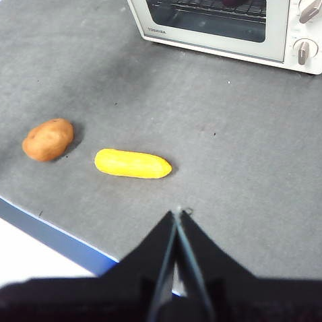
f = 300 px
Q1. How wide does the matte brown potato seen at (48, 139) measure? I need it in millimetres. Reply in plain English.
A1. The matte brown potato seen at (48, 139) is roughly 65 millimetres across.

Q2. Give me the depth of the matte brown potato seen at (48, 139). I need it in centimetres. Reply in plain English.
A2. Relative to the camera, the matte brown potato seen at (48, 139) sits at a depth of 53.4 centimetres.

